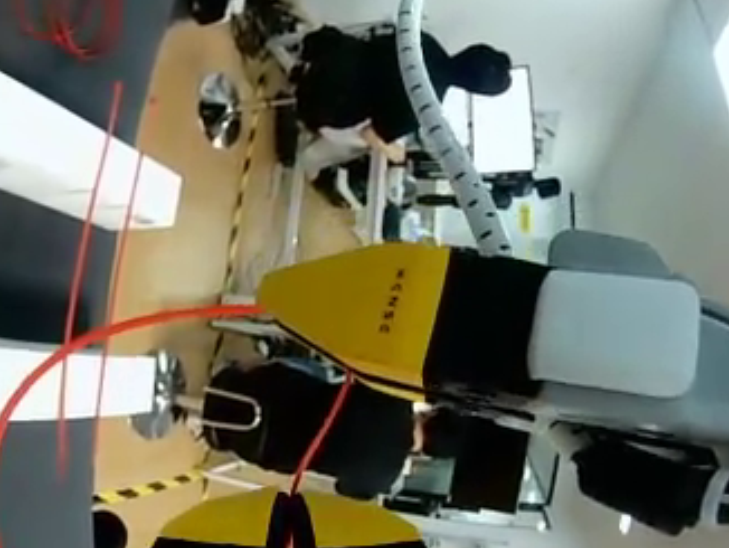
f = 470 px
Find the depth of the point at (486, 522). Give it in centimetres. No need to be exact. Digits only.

479

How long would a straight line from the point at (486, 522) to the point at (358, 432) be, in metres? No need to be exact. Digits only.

4.34

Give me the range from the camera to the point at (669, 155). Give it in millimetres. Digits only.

2973

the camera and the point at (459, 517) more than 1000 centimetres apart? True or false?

false

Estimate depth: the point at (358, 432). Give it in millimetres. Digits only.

1433

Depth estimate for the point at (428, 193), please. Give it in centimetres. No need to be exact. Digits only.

339

